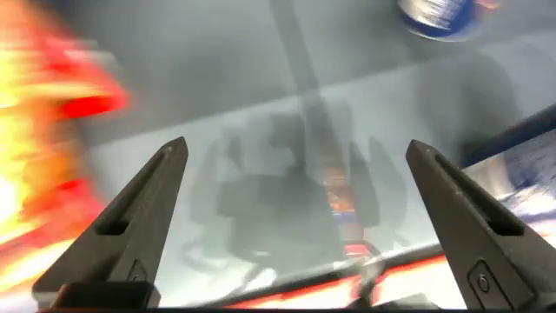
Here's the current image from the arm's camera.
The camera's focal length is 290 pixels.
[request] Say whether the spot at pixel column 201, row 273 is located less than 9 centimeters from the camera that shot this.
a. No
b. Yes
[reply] a.
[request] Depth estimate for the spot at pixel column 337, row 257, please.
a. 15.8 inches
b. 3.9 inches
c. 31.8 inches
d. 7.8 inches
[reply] d.
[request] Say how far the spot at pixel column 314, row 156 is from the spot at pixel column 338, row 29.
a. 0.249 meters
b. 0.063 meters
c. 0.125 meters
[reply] c.
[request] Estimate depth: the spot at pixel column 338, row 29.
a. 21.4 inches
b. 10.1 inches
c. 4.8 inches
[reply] b.
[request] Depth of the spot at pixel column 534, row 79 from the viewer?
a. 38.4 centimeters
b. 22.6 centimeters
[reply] b.
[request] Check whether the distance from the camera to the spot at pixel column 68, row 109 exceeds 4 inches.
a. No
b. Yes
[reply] b.
